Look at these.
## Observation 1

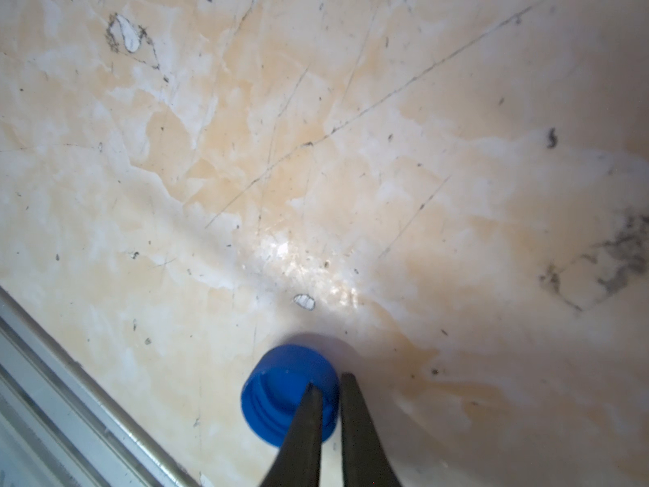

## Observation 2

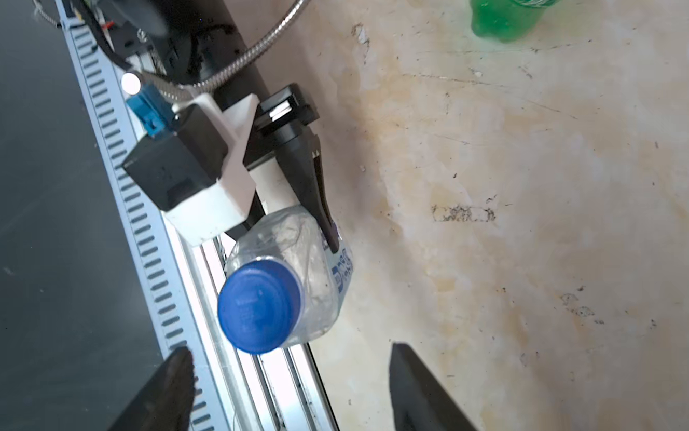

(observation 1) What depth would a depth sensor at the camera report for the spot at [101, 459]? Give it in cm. 15.3 cm, roughly.
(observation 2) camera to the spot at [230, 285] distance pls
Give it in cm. Looks like 13.8 cm.
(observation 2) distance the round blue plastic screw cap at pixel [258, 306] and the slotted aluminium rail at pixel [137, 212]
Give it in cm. Best guess: 26.2 cm.
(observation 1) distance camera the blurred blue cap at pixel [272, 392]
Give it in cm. About 9.9 cm.
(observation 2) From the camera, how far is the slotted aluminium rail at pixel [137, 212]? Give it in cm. The camera is 32.8 cm from the slotted aluminium rail at pixel [137, 212].
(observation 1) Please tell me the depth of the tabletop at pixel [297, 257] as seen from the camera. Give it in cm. 10.1 cm from the camera.
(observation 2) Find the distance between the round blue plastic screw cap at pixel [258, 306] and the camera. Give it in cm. The camera is 13.7 cm from the round blue plastic screw cap at pixel [258, 306].
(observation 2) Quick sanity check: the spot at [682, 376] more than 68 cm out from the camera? no
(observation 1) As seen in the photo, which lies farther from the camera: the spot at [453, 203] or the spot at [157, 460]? The spot at [157, 460], by depth.
